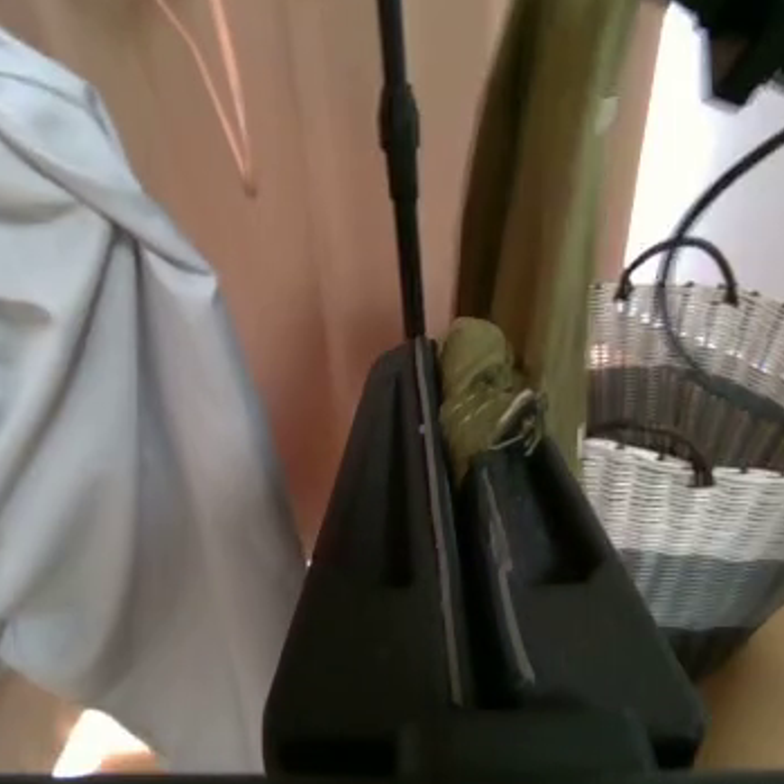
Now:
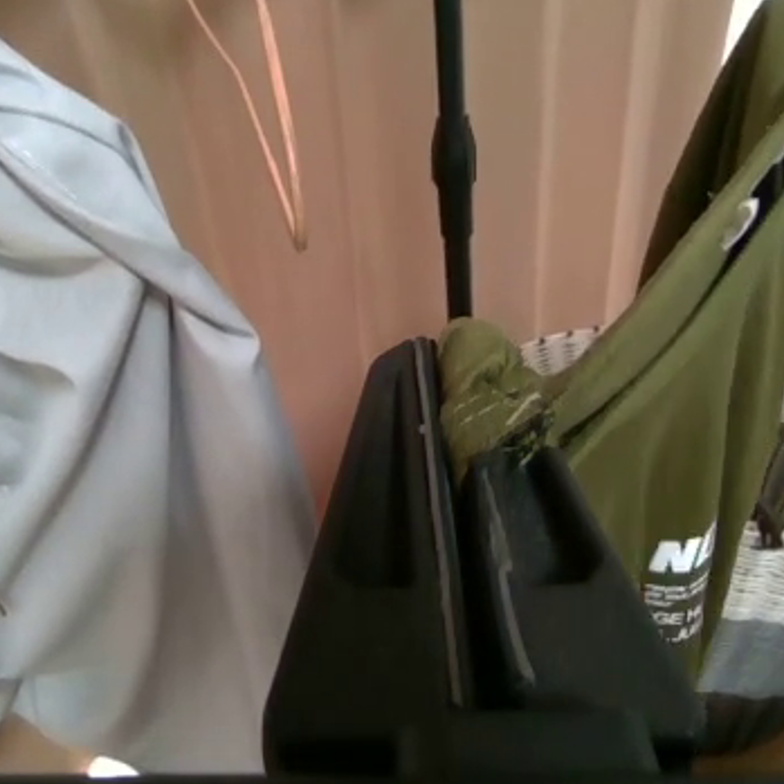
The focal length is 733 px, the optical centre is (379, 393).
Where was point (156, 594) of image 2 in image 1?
[131, 525]
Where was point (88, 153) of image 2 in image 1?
[61, 111]
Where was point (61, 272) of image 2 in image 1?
[39, 219]
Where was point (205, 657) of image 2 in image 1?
[179, 590]
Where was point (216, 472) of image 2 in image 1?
[183, 404]
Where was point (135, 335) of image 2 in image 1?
[106, 277]
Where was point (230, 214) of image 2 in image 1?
[188, 184]
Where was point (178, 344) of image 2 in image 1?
[145, 284]
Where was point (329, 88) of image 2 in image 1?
[279, 61]
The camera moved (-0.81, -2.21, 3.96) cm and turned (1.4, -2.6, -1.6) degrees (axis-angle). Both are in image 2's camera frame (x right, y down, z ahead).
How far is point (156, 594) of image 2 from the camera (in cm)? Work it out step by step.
In image 1: (131, 525)
Lens distortion: small
With the camera's turn undone = (131, 525) rotated by (-1.4, 2.6, 1.6) degrees = (163, 535)
Shift in y = 535 - 594 = -59 px
Pixels from centre = 535 - 393 = 142 px
Depth = (focal length × move down - pixels from centre × move ahead) / shift = (733 × (-2.21) - 142 × 3.96) / (-59) = (-1619.93 - 562.32) / (-59) = -2182.25 / (-59) = 37.0 cm
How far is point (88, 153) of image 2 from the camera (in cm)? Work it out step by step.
In image 1: (61, 111)
Lens distortion: small
With the camera's turn undone = (61, 111) rotated by (-1.4, 2.6, 1.6) degrees = (110, 128)
Shift in y = 128 - 153 = -25 px
Pixels from centre = 128 - 393 = -265 px
Depth = (focal length × move down - pixels from centre × move ahead) / shift = (733 × (-2.21) - (-265) × 3.96) / (-25) = (-1619.93 - (-1049.4)) / (-25) = -570.53 / (-25) = 22.8 cm
